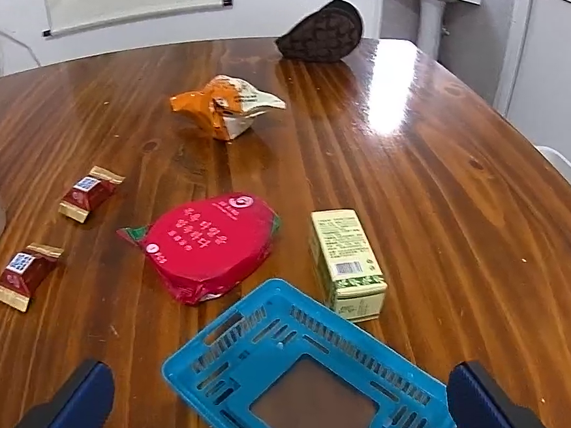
What would you say the width of the red packet at (207,244) is? Reply in plain English. -> Width-wise, the red packet at (207,244) comes in at 3.5 inches.
